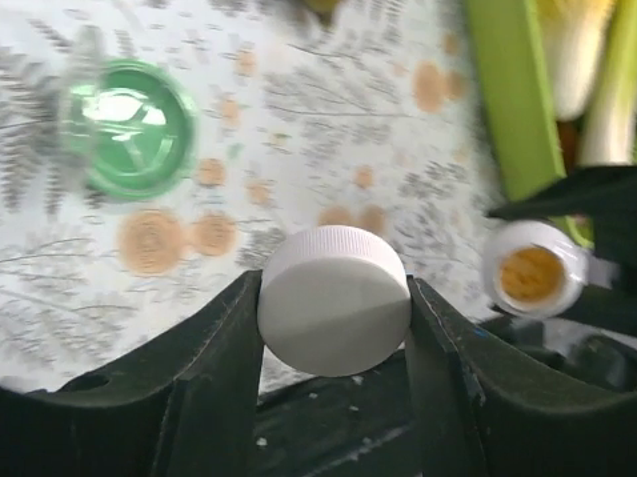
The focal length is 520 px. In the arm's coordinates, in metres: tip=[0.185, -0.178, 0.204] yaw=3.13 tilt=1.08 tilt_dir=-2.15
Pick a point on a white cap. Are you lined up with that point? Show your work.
White cap: at (333, 300)
Going straight down, the gripper lands at: (95, 248)
Offset right in the picture ≈ -0.016 m (as if seen from straight overhead; perspective puts the point's pixel right of the landing spot)
Offset up in the picture ≈ 0.001 m
Picture right, in the arm's axes = (cos(yaw), sin(yaw)) = (cos(3.13), sin(3.13)) = (-1.000, 0.012)
Picture up, in the arm's axes = (-sin(yaw), cos(yaw)) = (-0.012, -1.000)
Move = offset right × picture right + offset up × picture up = -0.016 × (-1.000, 0.012) + 0.001 × (-0.012, -1.000) = (0.016, -0.001) m
Target = tip + move = (0.185, -0.178) + (0.016, -0.001) = (0.201, -0.179) m
Length of the move = √(0.016² + (-0.001)²) = 0.016 m
Lined up (within 0.02 m)? 0.016 < 0.02, so yes
